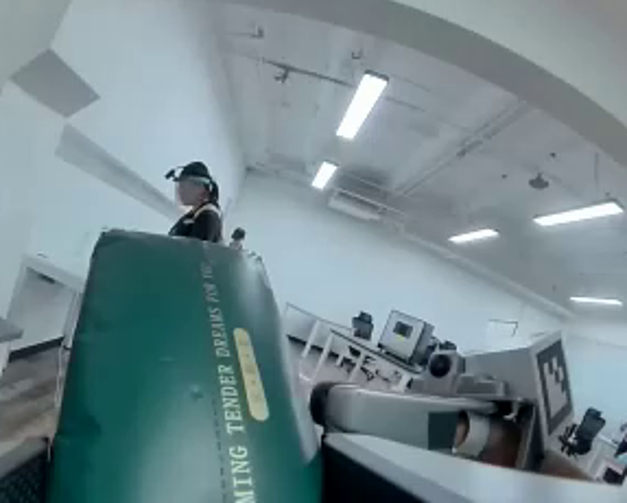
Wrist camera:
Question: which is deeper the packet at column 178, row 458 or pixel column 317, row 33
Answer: pixel column 317, row 33

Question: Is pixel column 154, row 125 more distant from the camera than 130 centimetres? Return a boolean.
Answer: true

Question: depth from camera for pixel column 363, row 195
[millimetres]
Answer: approx. 6003 millimetres

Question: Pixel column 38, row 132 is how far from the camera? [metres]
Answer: approx. 1.03 metres

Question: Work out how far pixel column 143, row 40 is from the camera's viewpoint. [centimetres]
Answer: approx. 167 centimetres

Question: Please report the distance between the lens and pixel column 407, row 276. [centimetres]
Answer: approx. 628 centimetres

